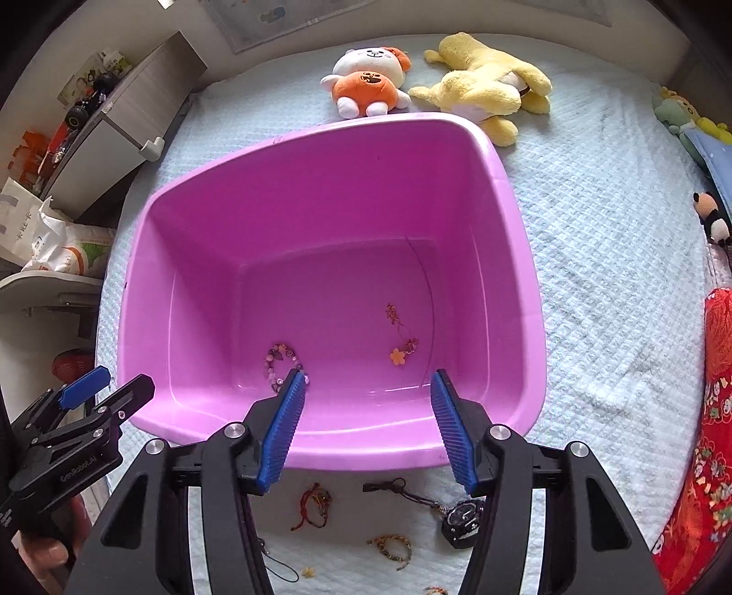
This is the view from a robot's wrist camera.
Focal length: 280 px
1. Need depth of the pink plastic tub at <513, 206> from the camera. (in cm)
approx. 16.1 centimeters
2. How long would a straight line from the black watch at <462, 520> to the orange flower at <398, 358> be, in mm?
approx. 219 millimeters
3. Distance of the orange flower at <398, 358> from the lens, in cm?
approx. 33.5 centimeters
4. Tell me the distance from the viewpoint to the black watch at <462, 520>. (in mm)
approx. 249 millimeters
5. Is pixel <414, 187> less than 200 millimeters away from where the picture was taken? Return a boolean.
false
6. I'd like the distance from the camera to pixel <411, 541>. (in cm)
approx. 28.0 centimeters
